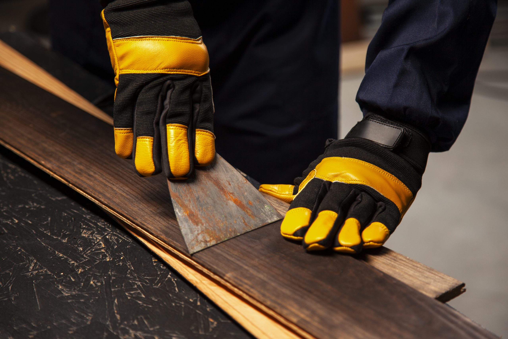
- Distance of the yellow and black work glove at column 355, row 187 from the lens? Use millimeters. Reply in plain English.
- Looking through the camera, the yellow and black work glove at column 355, row 187 is about 538 millimetres away.
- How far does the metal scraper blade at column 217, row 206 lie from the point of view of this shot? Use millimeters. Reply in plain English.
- In camera coordinates, the metal scraper blade at column 217, row 206 has a depth of 547 millimetres.
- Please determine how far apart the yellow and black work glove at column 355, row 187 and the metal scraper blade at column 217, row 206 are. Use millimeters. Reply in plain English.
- The yellow and black work glove at column 355, row 187 and the metal scraper blade at column 217, row 206 are 141 millimetres apart.
